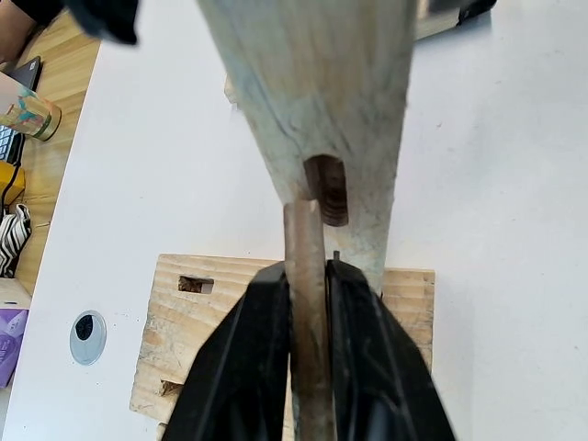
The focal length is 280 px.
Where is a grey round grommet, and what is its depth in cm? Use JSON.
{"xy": [88, 330], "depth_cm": 29.1}
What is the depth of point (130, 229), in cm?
29.8
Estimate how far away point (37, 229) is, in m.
0.380
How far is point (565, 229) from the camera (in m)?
0.170
